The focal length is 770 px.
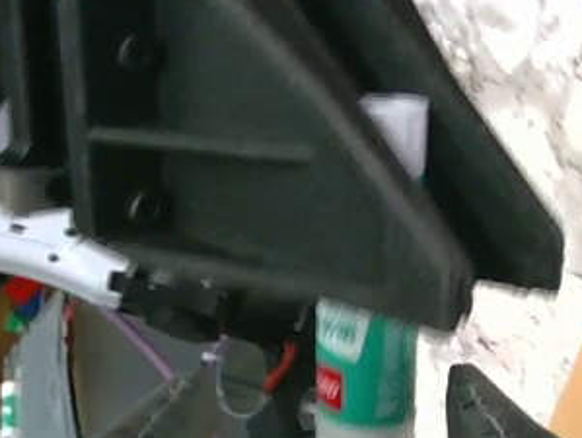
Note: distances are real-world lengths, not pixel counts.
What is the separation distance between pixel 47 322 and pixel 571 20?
2.292 feet

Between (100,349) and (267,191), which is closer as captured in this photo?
(267,191)

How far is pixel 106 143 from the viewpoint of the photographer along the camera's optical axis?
148 mm

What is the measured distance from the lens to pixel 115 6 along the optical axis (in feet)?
0.476

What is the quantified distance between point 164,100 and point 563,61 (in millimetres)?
371

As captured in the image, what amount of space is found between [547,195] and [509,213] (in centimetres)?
32.8

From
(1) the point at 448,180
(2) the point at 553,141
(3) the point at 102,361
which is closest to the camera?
(1) the point at 448,180

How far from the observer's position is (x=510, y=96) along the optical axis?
486 millimetres

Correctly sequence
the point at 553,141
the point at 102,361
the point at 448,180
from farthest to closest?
the point at 102,361 > the point at 553,141 > the point at 448,180

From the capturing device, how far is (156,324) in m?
0.495

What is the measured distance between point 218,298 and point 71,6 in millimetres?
366

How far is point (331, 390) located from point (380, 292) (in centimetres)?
2.8

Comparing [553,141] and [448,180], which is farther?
[553,141]

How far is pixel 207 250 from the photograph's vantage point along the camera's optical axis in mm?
145

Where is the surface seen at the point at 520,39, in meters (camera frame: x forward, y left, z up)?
(0.497, -0.150, 0.117)

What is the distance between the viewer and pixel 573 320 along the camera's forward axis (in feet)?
1.289

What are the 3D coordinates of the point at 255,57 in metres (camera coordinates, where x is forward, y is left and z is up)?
(0.129, 0.006, 0.026)

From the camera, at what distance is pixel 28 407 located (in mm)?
920

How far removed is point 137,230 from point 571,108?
35.5 cm

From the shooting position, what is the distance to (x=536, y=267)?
0.125m

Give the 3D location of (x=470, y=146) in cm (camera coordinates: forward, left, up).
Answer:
(13.0, -3.1, 1.2)

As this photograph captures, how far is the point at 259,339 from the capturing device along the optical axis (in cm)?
55.5

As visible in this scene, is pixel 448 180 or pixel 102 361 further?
pixel 102 361
